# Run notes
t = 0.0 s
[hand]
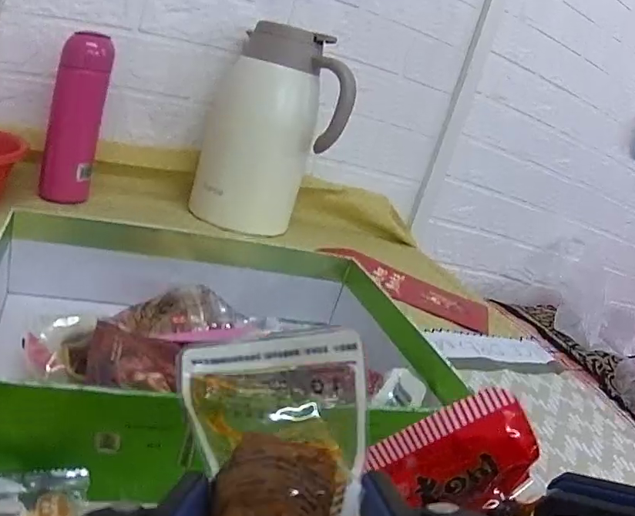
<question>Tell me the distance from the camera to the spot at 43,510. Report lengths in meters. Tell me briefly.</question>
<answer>It's about 0.203 m away.</answer>
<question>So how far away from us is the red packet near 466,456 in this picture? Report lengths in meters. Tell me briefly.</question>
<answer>The camera is 0.191 m from the red packet near 466,456.</answer>
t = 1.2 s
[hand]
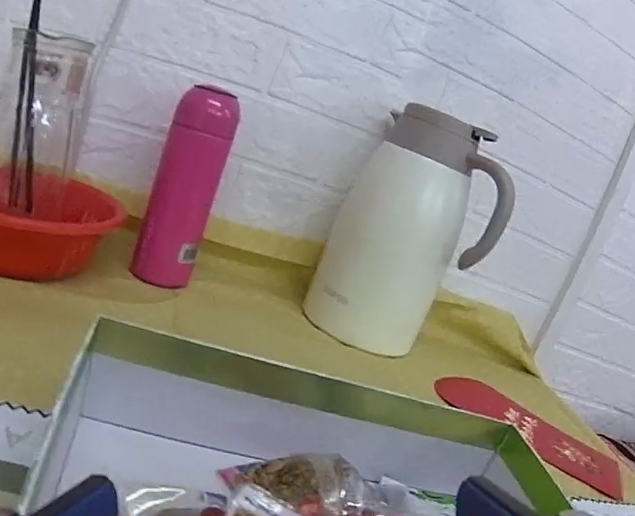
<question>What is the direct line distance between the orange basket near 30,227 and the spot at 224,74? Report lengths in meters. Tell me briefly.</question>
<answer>Estimated: 0.277 m.</answer>
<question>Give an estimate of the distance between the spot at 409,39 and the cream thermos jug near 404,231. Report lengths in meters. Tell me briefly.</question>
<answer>They're about 0.231 m apart.</answer>
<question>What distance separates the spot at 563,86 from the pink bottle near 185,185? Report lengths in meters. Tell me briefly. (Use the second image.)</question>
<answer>Around 0.492 m.</answer>
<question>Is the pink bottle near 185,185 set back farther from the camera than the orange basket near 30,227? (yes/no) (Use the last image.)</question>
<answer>yes</answer>
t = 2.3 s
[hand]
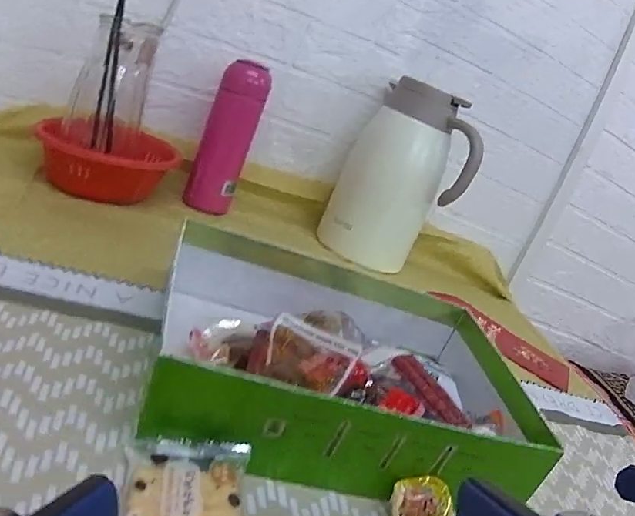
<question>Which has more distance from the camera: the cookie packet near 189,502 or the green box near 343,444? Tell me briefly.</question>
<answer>The farther one is the green box.</answer>
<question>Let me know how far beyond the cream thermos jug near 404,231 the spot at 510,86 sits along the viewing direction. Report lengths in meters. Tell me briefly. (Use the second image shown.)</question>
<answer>Estimated 0.097 m.</answer>
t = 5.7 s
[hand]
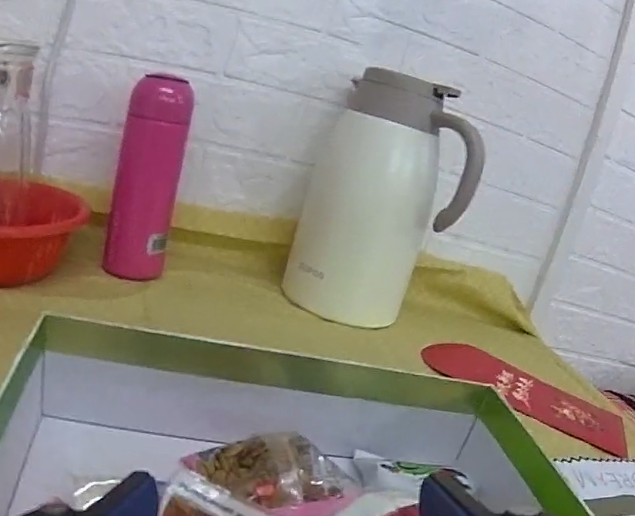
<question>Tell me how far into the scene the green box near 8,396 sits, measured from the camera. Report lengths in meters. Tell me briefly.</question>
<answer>Estimated at 0.218 m.</answer>
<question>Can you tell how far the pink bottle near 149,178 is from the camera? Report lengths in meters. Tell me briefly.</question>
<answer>Around 0.518 m.</answer>
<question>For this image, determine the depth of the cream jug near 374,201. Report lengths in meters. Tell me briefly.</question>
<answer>0.552 m or so.</answer>
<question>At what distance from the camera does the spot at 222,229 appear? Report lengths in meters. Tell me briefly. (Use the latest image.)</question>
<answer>I'd estimate 0.632 m.</answer>
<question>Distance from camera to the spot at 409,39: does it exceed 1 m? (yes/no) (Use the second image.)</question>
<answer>no</answer>
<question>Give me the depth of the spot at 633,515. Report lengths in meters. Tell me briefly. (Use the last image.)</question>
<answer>Maybe 0.363 m.</answer>
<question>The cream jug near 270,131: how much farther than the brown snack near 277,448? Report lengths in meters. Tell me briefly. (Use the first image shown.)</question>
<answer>Around 0.516 m, I think.</answer>
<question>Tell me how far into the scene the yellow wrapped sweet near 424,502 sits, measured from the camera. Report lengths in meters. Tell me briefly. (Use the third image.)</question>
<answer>About 0.325 m.</answer>
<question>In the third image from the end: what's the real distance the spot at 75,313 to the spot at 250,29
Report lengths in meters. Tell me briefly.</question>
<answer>About 0.346 m apart.</answer>
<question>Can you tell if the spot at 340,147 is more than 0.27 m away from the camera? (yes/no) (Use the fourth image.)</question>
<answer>yes</answer>
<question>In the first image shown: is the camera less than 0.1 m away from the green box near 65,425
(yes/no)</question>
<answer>no</answer>
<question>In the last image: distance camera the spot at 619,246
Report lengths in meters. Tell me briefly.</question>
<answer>I'd estimate 0.794 m.</answer>
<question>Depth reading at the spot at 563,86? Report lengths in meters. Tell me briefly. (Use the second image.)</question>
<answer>I'd estimate 0.679 m.</answer>
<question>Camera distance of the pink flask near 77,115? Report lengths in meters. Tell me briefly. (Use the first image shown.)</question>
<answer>I'd say 0.589 m.</answer>
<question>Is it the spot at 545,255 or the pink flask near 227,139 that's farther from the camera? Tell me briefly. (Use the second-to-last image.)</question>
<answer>The spot at 545,255 lies farther out.</answer>
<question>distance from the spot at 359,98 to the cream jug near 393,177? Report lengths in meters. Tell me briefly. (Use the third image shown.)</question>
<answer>Looks like 0.144 m.</answer>
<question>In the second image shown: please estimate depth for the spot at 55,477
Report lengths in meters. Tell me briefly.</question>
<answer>Close to 0.228 m.</answer>
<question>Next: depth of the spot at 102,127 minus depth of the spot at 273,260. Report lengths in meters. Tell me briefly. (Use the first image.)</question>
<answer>Roughly 0.233 m.</answer>
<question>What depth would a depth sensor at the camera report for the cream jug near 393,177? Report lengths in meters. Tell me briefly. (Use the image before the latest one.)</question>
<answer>It's roughly 0.731 m from the lens.</answer>
